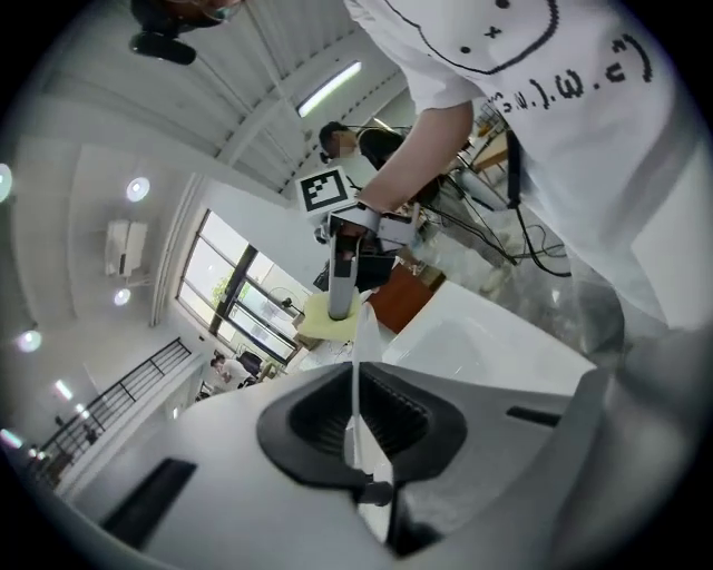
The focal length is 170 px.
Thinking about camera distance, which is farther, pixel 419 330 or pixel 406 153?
pixel 419 330

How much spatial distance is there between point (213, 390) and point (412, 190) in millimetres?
7683

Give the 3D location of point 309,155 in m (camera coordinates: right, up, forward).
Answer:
(-0.963, 2.732, 3.057)

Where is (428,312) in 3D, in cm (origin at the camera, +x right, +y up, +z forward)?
(20.2, -8.3, 43.2)

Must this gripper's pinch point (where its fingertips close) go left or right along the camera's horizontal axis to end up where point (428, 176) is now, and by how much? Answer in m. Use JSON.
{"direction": "right", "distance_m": 0.100}

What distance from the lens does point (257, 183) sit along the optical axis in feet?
6.67

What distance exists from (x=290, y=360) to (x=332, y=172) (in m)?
5.48

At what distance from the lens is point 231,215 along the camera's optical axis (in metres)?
3.31

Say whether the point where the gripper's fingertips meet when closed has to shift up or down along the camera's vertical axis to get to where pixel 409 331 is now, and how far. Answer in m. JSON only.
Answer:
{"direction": "down", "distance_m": 0.087}

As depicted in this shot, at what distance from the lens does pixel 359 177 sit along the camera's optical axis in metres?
3.37

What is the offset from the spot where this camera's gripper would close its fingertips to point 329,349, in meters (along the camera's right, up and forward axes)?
(-0.419, -1.065, 2.552)

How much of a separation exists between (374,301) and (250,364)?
498.9cm

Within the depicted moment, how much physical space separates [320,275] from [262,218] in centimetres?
203.2

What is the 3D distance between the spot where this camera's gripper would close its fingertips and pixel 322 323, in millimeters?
103

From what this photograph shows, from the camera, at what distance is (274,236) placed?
3.49 meters

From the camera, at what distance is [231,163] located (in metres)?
1.43

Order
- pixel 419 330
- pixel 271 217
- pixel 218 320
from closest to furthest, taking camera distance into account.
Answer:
pixel 419 330 < pixel 271 217 < pixel 218 320

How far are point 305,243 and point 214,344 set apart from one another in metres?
4.44

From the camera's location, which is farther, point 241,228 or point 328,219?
point 241,228

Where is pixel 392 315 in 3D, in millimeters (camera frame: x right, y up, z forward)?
(268, -234, 1132)

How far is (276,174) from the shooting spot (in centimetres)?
264.4

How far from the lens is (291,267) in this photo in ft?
12.10

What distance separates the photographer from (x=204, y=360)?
14.085ft

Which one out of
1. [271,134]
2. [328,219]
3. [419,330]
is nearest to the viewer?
[328,219]

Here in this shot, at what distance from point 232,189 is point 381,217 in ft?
15.21

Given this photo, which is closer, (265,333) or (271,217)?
(271,217)

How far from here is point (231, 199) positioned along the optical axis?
3.22m
